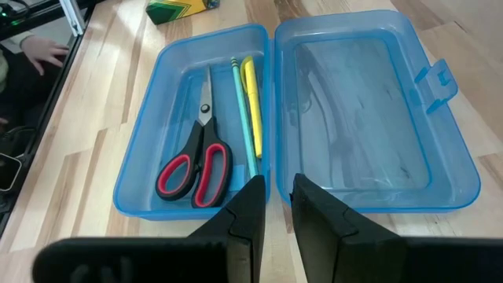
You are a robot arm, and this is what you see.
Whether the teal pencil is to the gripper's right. Nope.
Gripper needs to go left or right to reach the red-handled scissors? Left, judging by the image.
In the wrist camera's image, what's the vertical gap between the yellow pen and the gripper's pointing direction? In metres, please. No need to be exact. Jog 0.02 m up.
